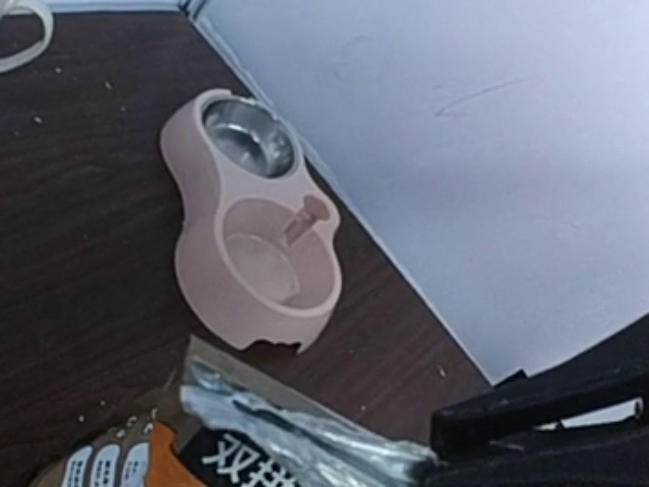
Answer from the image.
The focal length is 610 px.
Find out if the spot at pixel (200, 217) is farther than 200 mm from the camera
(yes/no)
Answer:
Yes
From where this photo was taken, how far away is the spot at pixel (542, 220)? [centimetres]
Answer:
69.7 cm
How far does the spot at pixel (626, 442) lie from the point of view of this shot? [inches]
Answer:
4.3 in
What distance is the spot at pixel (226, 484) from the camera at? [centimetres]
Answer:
16.9 cm
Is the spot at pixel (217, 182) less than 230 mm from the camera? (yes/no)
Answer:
No
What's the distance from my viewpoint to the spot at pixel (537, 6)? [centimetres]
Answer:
62.7 cm
